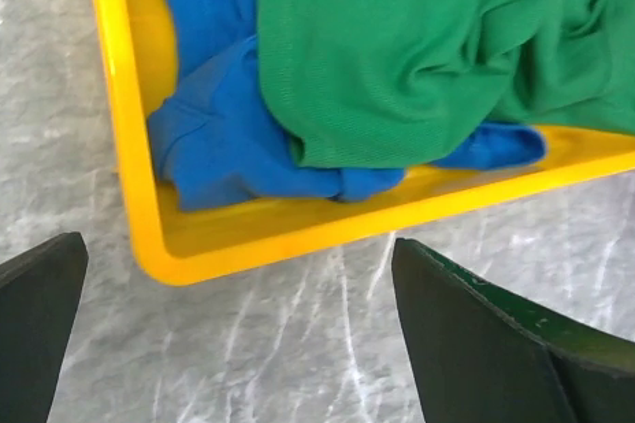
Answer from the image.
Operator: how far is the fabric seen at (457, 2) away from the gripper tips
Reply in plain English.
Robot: The fabric seen at (457, 2) lies roughly 19.7 centimeters from the fingertips.
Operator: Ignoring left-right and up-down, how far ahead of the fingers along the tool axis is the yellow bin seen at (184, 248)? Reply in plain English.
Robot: Ignoring sideways offset, the yellow bin is ahead of the fingertips along the tool axis by 4.4 centimeters.
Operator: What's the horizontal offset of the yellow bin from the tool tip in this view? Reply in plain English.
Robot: I need to move sideways to line up with the yellow bin, and the move is 2.7 centimeters to the left.
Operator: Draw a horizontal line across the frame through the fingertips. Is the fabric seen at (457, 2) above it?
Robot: Yes.
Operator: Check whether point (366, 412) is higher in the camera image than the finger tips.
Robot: No.
